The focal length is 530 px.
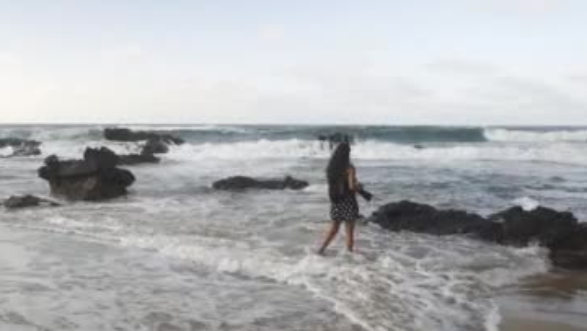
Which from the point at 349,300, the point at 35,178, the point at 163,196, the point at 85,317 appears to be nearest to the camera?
the point at 85,317

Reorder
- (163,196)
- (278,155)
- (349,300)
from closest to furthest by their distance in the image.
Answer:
(349,300) → (163,196) → (278,155)

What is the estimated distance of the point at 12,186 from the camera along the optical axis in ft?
55.9

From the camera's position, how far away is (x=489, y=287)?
6.93 meters

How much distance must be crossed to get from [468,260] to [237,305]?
4.20 metres

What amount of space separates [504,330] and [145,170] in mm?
20475

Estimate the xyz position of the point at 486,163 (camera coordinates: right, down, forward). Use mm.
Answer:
(9653, -131, 28320)

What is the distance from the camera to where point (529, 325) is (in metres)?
5.49

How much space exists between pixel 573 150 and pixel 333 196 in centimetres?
2737

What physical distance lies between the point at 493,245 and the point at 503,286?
274 centimetres

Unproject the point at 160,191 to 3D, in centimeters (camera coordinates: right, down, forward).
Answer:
(-419, 82, 1637)

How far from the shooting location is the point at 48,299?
5549mm

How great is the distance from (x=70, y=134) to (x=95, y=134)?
4.14 m

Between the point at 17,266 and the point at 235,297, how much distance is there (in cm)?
316

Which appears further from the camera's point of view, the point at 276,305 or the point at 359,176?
the point at 359,176

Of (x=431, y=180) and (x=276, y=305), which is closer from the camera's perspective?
(x=276, y=305)

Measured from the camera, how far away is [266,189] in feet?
56.1

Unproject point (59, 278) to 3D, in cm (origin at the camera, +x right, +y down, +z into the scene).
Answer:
(-292, 141, 641)

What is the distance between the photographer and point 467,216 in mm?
10849

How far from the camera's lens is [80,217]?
11.4 metres

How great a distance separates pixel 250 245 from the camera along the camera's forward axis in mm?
8804

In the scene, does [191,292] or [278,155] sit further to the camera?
[278,155]

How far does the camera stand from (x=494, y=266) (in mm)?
8077
